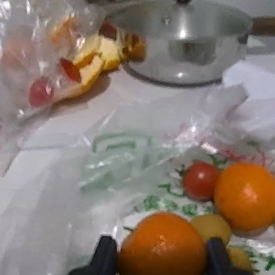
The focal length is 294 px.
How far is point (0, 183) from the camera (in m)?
0.219
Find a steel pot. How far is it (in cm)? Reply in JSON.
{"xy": [185, 40], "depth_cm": 27.4}
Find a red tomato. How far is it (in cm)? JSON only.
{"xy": [201, 178], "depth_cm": 18.9}
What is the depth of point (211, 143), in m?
0.179
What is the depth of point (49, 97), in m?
0.265
